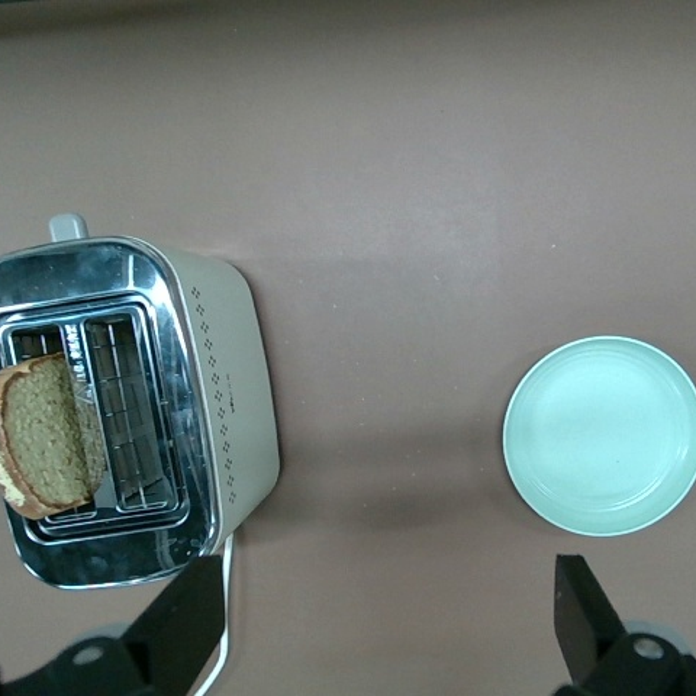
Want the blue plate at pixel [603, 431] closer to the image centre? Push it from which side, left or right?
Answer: right
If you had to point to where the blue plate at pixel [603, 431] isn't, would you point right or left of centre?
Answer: left
